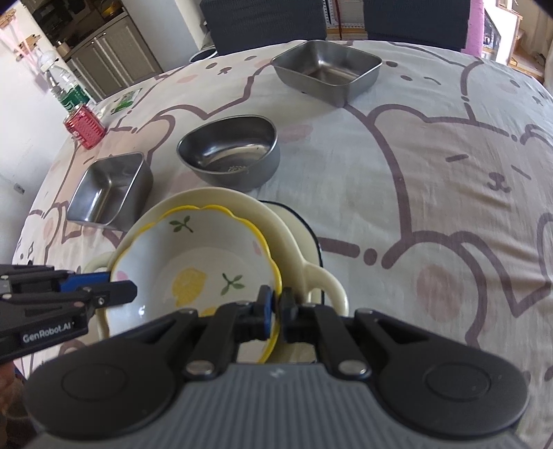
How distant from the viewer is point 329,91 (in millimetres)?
273

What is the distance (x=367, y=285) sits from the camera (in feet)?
0.674

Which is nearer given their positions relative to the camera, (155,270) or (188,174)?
(155,270)

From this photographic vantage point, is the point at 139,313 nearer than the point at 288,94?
Yes

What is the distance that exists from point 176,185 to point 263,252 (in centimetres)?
20.3

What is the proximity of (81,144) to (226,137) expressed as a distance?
0.397 meters

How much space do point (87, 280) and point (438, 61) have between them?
0.584 m

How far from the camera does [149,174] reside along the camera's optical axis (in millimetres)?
298

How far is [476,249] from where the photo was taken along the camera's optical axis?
0.624 ft

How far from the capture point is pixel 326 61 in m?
0.342

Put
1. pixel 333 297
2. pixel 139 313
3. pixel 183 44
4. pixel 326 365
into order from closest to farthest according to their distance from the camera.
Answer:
pixel 326 365, pixel 333 297, pixel 139 313, pixel 183 44

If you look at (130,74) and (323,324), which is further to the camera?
(130,74)

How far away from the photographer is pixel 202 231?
187 mm

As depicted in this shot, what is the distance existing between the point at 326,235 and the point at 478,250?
15.4cm

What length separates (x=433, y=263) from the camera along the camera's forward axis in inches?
7.78

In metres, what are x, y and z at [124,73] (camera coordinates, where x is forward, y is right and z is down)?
(1.829, -1.500, -1.596)

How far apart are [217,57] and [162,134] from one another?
246 mm

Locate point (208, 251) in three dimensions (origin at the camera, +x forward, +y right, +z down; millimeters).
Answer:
(190, -51, 13)

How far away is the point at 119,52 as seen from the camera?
1.590 meters

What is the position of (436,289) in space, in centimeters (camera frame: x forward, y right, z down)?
(18.8, 13.8, 4.8)

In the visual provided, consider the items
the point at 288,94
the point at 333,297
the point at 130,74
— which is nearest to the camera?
the point at 333,297

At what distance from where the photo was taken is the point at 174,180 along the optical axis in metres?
0.308

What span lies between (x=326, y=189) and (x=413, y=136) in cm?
13.3
